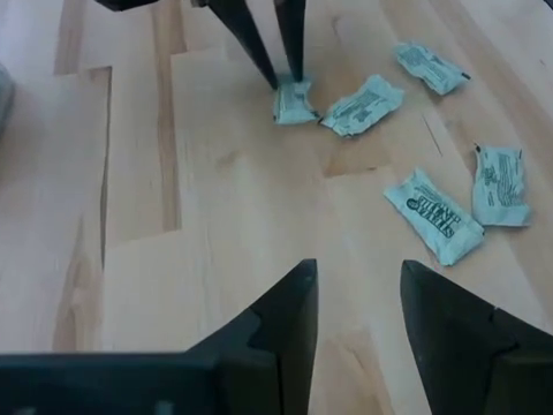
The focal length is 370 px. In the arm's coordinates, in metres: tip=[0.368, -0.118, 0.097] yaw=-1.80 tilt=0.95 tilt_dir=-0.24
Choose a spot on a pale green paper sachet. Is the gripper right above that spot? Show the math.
Pale green paper sachet: at (358, 110)
Spot straight below the gripper: (346, 351)
Error right in the picture ≈ 0.012 m
Error up in the picture ≈ 0.154 m
Picture right, in the arm's axes = (cos(yaw), sin(yaw)) = (cos(-1.80), sin(-1.80)) = (-0.227, -0.974)
Picture up, in the arm's axes = (-sin(yaw), cos(yaw)) = (0.974, -0.227)
Move = error right · picture right + error up · picture up = 0.012 · (-0.227, -0.974) + 0.154 · (0.974, -0.227) = (0.147, -0.047) m
Goal = tip + move = (0.368, -0.118) + (0.147, -0.047) = (0.515, -0.165) m
Length of the move = √(0.147² + (-0.047)²) = 0.154 m
Lined up (within 0.02 m)? 0.154 ≥ 0.02, so no
